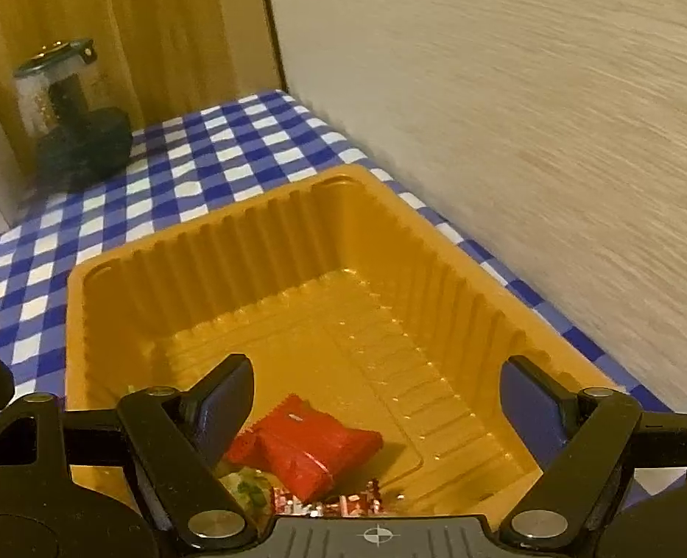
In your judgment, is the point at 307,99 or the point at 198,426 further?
the point at 307,99

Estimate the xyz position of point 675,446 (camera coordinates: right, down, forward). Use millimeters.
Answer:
(56, 30, 79)

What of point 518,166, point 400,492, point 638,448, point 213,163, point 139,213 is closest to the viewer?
point 638,448

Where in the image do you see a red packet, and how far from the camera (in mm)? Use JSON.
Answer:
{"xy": [316, 442], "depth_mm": 242}

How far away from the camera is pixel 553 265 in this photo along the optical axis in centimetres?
31.0

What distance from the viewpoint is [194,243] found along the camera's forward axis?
1.156ft

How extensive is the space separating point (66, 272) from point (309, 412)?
31.5 cm

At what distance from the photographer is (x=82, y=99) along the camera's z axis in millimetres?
538

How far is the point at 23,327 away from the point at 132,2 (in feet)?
1.420

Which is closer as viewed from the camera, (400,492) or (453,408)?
(400,492)

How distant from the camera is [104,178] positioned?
595mm

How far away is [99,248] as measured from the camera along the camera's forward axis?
1.586 feet

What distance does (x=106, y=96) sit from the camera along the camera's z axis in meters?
0.560

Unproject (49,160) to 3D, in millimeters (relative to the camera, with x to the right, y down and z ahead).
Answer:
(-339, -129, 559)

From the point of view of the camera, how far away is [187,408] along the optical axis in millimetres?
97

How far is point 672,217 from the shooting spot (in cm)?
20.8

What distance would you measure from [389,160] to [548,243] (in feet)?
0.713

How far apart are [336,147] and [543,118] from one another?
1.004 feet
